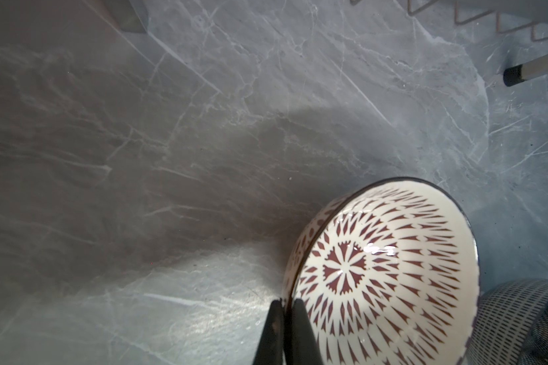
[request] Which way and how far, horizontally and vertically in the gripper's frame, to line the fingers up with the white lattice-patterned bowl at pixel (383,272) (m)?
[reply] right by 0.060, down by 0.023
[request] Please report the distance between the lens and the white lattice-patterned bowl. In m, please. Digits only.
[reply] 0.143
